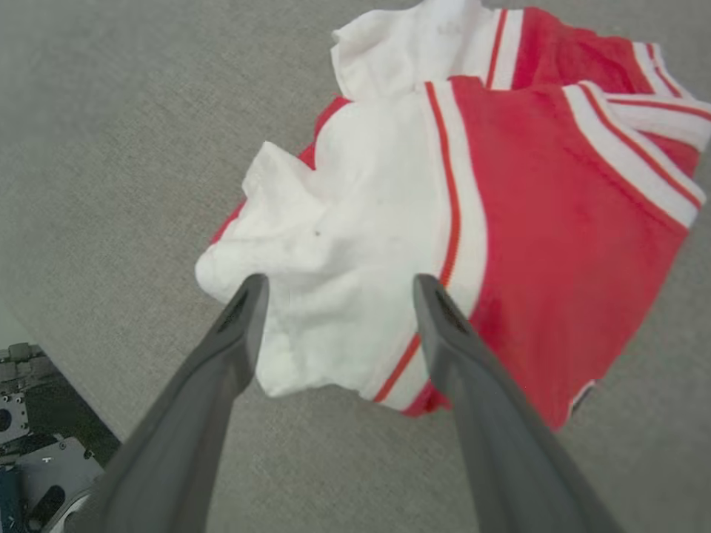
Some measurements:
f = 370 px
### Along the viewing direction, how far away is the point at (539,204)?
approx. 0.143 metres

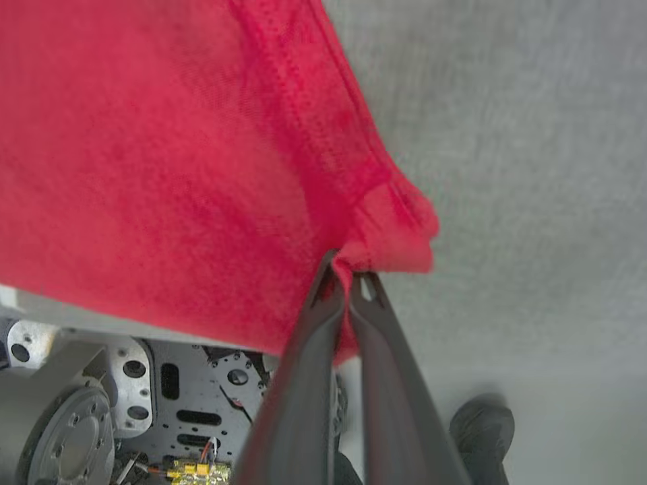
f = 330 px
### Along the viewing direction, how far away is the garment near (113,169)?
approx. 0.110 metres

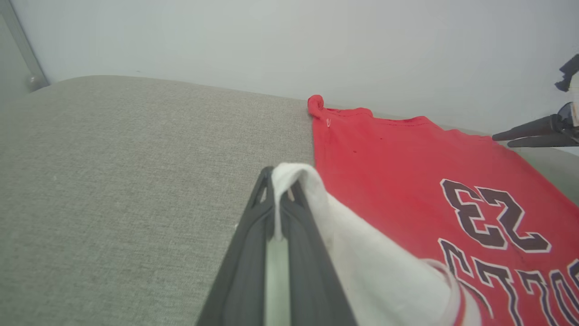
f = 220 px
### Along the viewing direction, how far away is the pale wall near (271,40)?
approx. 0.495 metres

